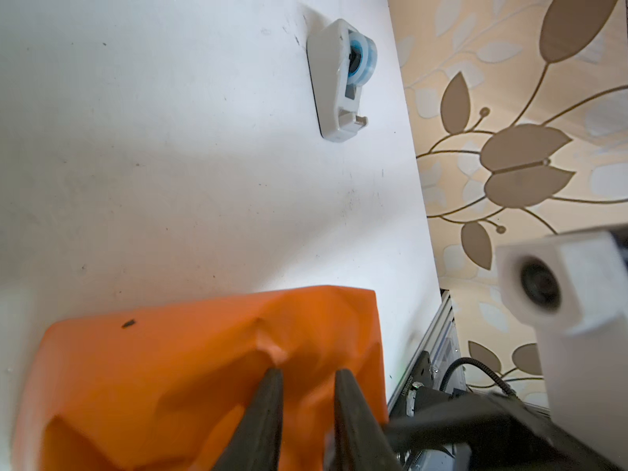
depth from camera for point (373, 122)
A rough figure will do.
438 millimetres

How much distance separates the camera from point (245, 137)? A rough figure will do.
243 millimetres

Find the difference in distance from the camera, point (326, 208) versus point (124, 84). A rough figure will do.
152 millimetres

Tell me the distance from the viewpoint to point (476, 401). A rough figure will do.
125 millimetres

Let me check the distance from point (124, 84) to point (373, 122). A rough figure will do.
358 millimetres

